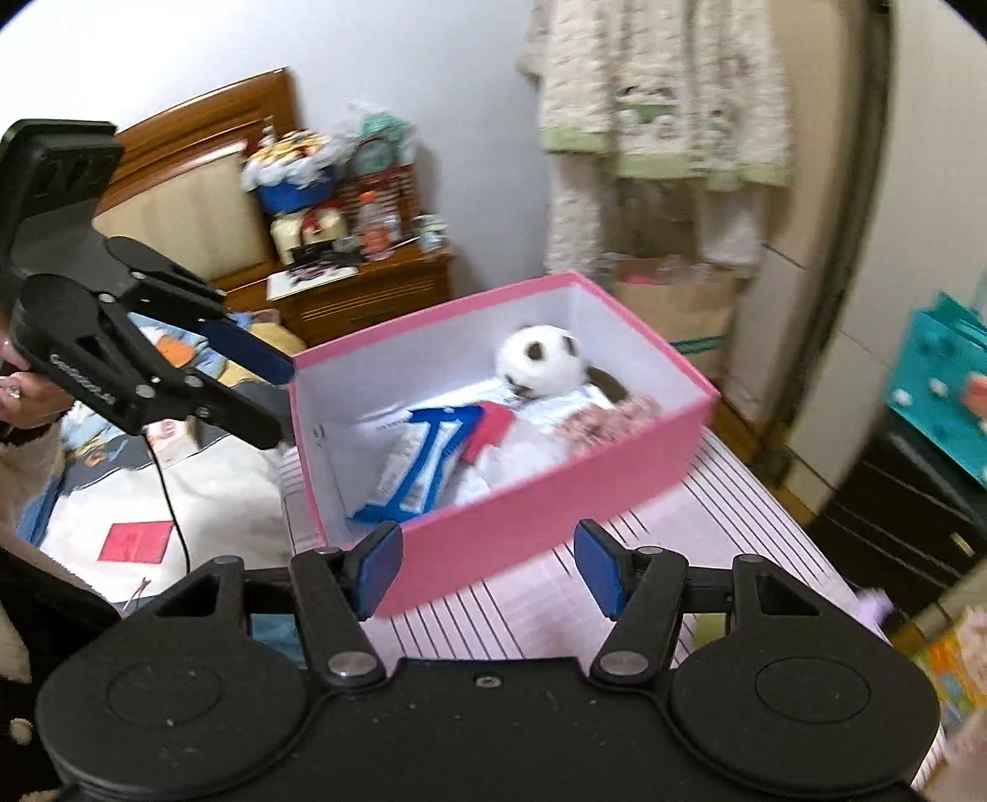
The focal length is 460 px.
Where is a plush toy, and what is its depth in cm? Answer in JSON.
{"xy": [540, 360], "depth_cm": 39.2}
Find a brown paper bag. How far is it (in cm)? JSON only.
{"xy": [686, 301], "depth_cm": 97.2}
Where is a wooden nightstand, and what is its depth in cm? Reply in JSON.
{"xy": [399, 285], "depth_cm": 103.4}
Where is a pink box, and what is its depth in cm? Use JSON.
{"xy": [371, 374], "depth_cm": 40.3}
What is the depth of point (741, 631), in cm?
6.1
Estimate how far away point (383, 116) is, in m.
0.967
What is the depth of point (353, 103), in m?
0.969
